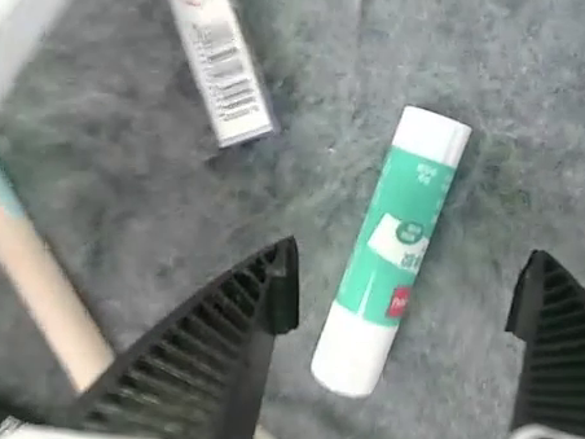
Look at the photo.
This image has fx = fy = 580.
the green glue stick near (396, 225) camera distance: 17.5 cm.
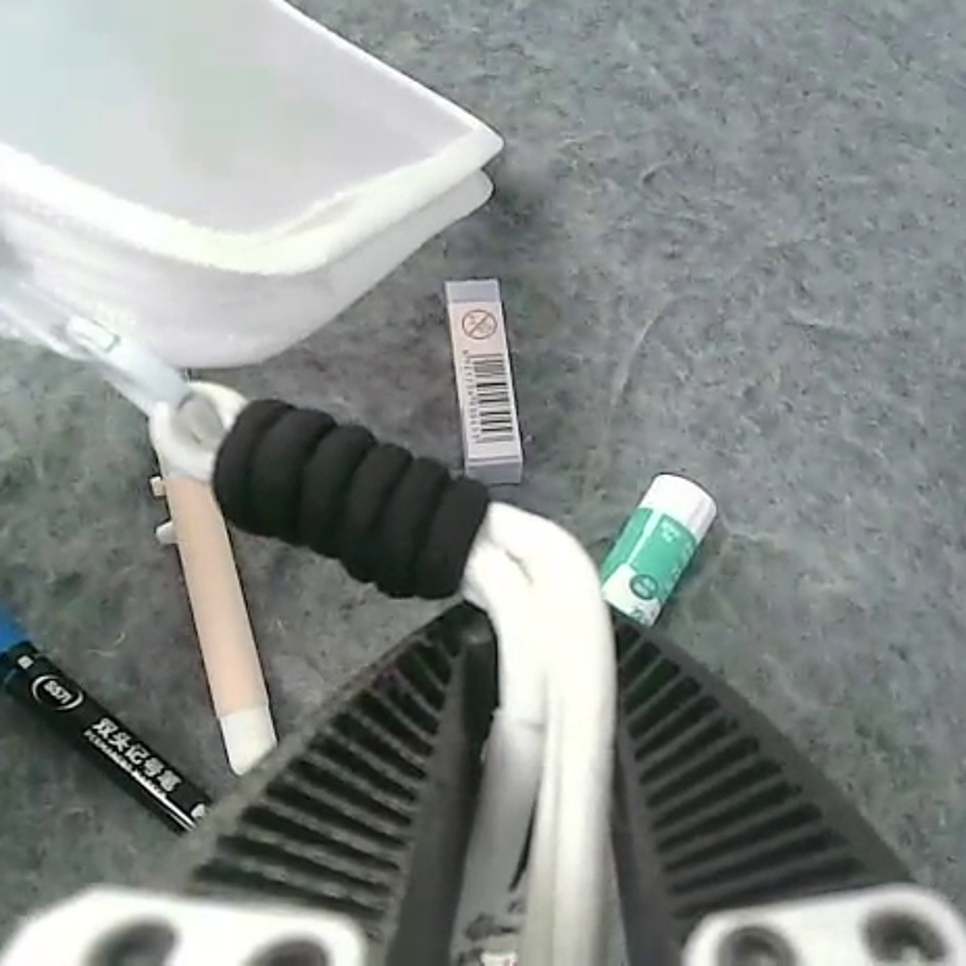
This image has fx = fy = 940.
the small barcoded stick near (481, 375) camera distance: 28.1 cm.
